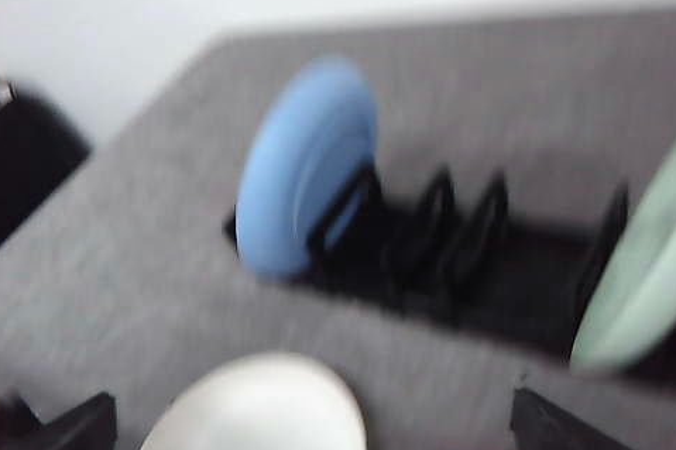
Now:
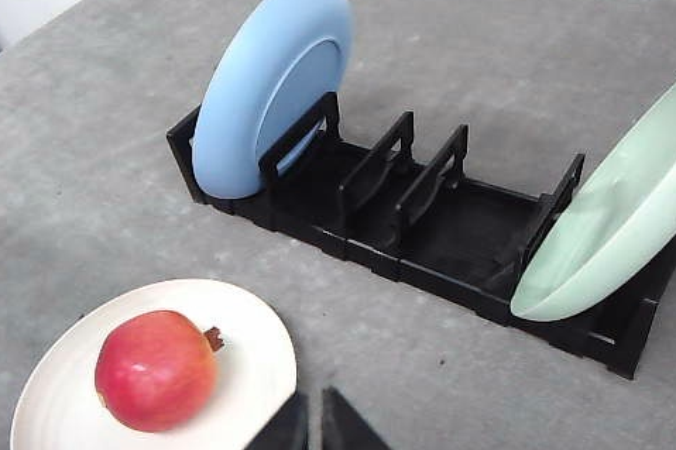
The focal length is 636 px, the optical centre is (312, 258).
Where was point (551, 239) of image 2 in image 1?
[610, 271]
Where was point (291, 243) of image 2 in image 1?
[352, 307]
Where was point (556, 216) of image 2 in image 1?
[607, 248]
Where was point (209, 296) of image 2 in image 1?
[279, 374]
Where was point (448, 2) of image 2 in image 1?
[480, 39]
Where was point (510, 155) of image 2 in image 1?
[558, 187]
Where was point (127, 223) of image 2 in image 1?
[203, 310]
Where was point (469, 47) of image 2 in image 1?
[505, 82]
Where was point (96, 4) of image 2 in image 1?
[160, 105]
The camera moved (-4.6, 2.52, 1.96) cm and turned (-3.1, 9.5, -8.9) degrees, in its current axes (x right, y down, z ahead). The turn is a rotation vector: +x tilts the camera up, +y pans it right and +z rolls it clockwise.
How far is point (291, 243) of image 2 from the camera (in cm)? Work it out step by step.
Same point in image 1: (352, 307)
Lens distortion: small
Corrected for the turn = (352, 307) rotated by (3.1, -9.5, 8.9) degrees = (241, 270)
Shift in x = 241 - 291 = -50 px
Pixels from centre = 241 - 312 = -71 px
Depth = (focal length × move right - pixels from centre × move ahead) / shift = (636 × (-4.6) - (-71) × 1.96) / (-50) = (-2925.6 - (-139.16)) / (-50) = -2786.44 / (-50) = 55.7 cm
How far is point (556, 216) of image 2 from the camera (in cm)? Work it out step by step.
Same point in image 1: (607, 248)
Lens distortion: small
Corrected for the turn = (607, 248) rotated by (3.1, -9.5, 8.9) degrees = (488, 250)
Shift in x = 488 - 556 = -68 px
Pixels from centre = 488 - 312 = 176 px
Depth = (focal length × move right - pixels from centre × move ahead) / shift = (636 × (-4.6) - 176 × 1.96) / (-68) = (-2925.6 - 344.96) / (-68) = -3270.56 / (-68) = 48.1 cm
